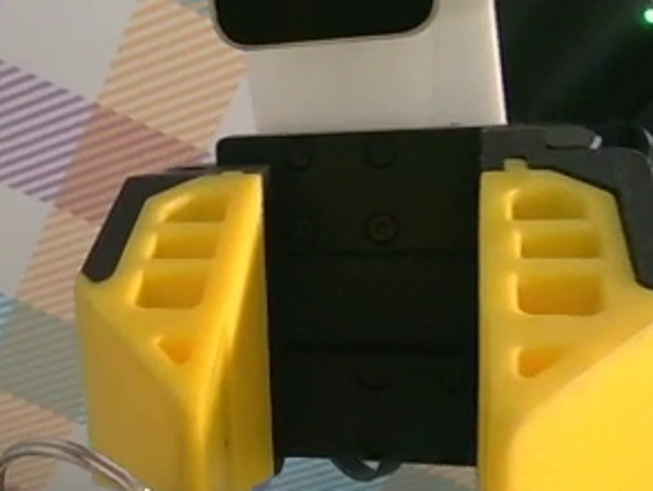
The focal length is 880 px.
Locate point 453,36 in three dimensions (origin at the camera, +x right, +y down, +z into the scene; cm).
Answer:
(2.3, -3.9, 17.3)

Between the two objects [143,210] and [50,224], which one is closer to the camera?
[143,210]

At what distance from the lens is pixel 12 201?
63.8 cm

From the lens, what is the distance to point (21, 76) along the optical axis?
60.1cm

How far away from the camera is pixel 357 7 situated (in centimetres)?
16.9

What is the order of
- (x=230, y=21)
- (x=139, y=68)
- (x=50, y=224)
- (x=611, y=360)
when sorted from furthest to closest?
(x=50, y=224)
(x=139, y=68)
(x=230, y=21)
(x=611, y=360)

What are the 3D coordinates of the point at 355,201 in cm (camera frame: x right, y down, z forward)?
(0.5, -0.8, 17.4)

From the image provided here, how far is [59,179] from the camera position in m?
0.635

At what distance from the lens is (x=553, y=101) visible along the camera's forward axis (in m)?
0.238

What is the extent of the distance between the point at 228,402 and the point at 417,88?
0.081 m

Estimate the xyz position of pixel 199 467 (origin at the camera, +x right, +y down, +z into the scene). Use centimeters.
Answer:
(-1.6, 2.8, 10.8)

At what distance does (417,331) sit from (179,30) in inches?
18.44

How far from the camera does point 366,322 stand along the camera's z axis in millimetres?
180

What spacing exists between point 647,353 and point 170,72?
0.538m

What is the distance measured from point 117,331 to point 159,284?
1.5 centimetres

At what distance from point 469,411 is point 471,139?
0.053 meters

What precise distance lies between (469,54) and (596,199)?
44 mm

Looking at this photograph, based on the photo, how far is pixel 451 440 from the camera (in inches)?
7.12

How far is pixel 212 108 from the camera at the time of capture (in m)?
0.626

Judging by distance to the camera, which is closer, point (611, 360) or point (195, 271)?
point (611, 360)

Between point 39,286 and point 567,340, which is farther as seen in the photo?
point 39,286

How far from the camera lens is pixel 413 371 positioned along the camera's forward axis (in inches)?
7.07

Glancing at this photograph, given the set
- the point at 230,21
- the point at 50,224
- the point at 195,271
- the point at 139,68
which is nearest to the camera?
the point at 195,271
